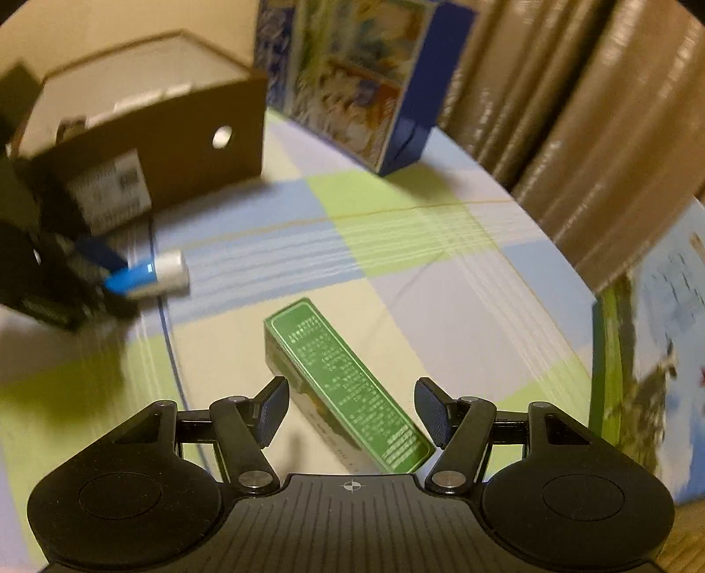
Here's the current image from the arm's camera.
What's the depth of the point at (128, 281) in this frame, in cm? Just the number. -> 20.2
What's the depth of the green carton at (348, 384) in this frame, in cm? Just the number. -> 16.3
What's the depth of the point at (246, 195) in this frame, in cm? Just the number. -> 30.6
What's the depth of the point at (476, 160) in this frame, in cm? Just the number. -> 138.5
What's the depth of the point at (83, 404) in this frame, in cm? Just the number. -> 16.3
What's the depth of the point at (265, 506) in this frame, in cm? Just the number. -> 4.9
